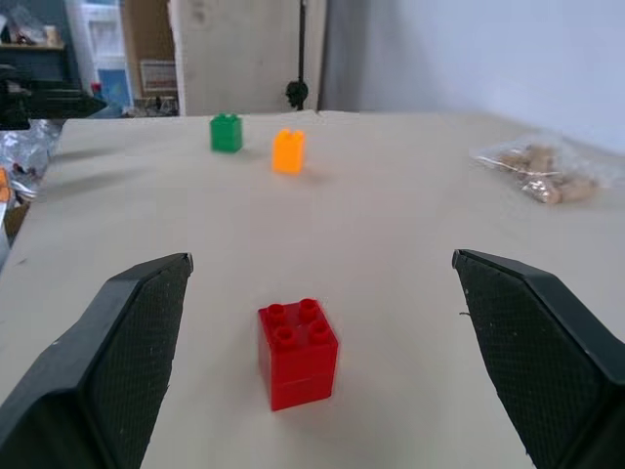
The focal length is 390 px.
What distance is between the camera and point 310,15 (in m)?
1.07

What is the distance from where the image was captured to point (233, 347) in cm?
21.6

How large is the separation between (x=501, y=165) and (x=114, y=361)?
54.4 cm

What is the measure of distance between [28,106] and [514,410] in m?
0.47

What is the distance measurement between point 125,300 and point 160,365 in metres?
0.02

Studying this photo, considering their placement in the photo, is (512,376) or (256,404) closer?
(512,376)

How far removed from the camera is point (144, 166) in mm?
436

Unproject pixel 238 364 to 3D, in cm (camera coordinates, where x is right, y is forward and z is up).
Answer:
(-3.6, 20.5, -7.0)

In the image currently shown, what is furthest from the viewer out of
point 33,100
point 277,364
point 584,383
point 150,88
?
point 150,88

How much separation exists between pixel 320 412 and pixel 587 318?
5.68 inches

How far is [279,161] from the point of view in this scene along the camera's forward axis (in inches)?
17.59

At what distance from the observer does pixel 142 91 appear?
1.34 meters

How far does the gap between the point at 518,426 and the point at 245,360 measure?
15.6 centimetres

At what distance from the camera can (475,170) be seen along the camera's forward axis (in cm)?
50.5

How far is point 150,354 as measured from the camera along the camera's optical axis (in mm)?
75

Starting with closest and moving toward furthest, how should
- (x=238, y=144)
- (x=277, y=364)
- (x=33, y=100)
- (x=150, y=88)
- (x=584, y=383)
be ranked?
(x=584, y=383), (x=277, y=364), (x=33, y=100), (x=238, y=144), (x=150, y=88)

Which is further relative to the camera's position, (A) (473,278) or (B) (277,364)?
(B) (277,364)

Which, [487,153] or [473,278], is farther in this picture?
[487,153]

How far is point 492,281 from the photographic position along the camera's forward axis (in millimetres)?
85

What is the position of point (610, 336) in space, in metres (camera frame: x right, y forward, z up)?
(0.050, 0.062, -0.017)

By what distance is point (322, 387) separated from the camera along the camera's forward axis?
18.5 centimetres

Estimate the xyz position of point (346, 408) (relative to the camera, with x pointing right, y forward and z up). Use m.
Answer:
(0.019, 0.187, -0.086)

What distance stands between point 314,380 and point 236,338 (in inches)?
2.40
